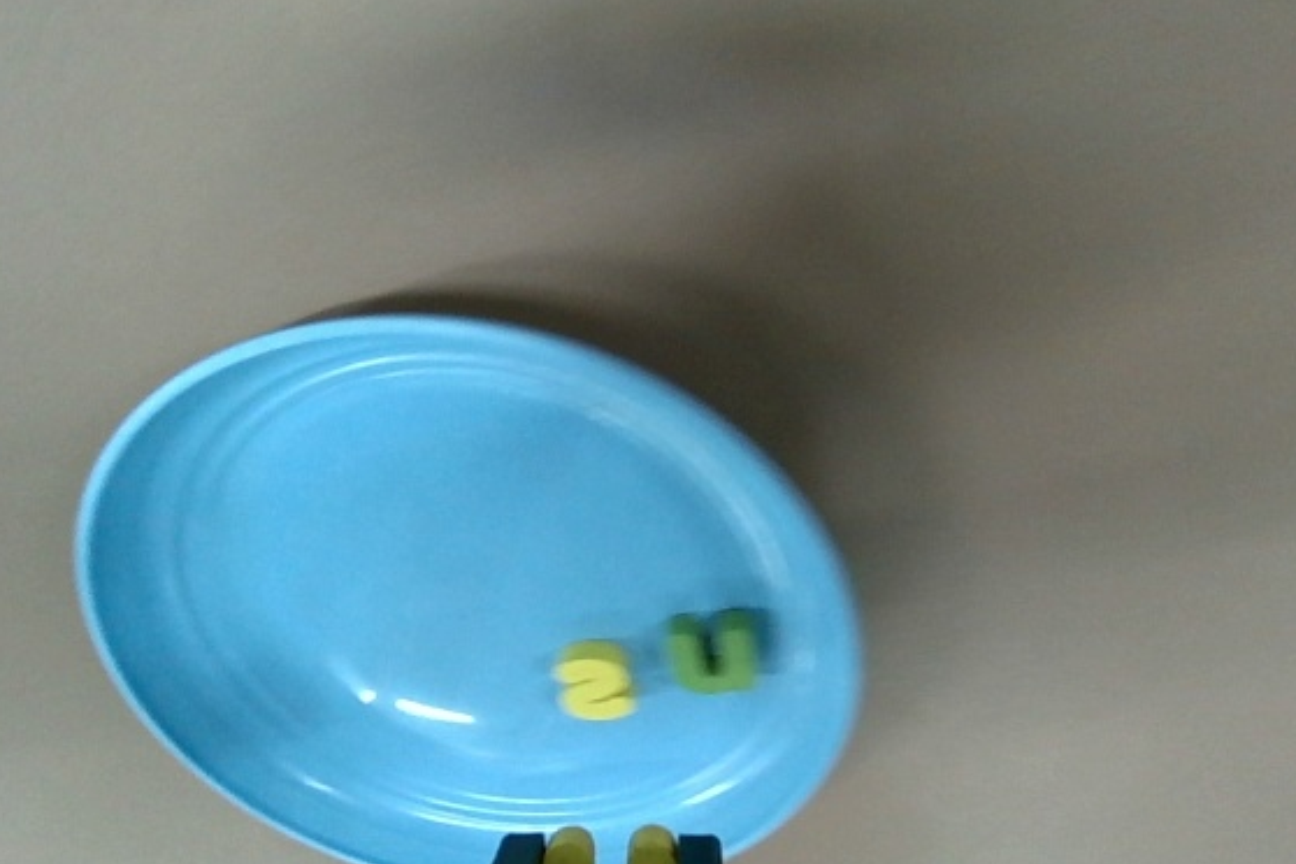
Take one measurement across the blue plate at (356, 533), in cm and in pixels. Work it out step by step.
Physical size ≈ 19.0 cm
Edges: (82, 602), (851, 602)
Size in pixels = 851 - 82 = 769 px
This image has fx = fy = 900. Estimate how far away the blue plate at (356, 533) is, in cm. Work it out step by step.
Distance from the camera = focal length · physical size / size in pixels = 900 · 19.0 / 769 = 22.2 cm
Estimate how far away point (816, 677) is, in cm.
23.2
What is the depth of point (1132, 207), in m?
0.179
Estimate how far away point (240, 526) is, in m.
0.230
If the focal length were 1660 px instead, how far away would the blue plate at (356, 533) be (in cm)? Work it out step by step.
Distance from the camera = focal length · physical size / size in pixels = 1660 · 19.0 / 769 = 41.0 cm
